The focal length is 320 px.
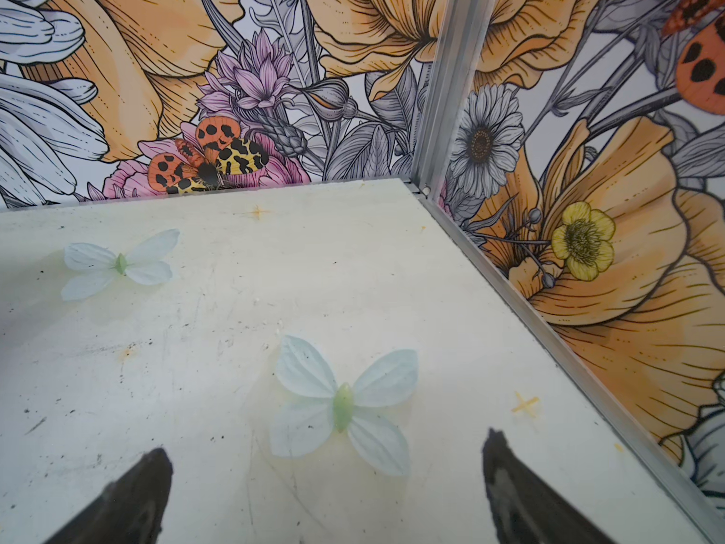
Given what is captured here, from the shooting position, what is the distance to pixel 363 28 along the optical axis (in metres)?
0.371

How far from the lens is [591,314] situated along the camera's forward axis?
0.312 meters

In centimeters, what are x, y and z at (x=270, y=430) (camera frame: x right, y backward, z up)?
(-5.7, -18.7, -9.1)

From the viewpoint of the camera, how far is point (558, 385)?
9.31 inches

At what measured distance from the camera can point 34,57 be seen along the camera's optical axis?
0.930ft

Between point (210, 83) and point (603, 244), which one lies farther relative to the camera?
point (210, 83)

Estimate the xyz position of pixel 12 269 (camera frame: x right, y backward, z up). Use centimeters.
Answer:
(-31.8, -25.3, 0.3)

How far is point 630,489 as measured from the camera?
195 mm

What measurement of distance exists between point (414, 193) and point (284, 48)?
21.6 cm

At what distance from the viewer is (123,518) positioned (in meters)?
0.063

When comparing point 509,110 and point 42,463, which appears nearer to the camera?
point 42,463

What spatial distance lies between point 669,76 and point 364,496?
321 mm

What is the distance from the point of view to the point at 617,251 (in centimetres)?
28.6

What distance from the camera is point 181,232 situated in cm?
31.3

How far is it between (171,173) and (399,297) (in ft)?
1.085

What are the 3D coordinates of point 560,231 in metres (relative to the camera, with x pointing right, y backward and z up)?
(0.188, -0.331, 0.036)

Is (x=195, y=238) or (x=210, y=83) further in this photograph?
(x=210, y=83)

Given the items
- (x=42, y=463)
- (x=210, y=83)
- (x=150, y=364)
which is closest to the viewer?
(x=42, y=463)

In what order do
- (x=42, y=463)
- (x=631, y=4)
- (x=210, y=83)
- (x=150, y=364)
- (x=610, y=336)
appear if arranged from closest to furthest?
1. (x=42, y=463)
2. (x=150, y=364)
3. (x=631, y=4)
4. (x=610, y=336)
5. (x=210, y=83)

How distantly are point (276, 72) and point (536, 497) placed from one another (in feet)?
1.371

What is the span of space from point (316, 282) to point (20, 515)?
0.728 feet

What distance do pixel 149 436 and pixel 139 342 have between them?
7.2cm

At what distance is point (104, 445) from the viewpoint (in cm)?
16.6
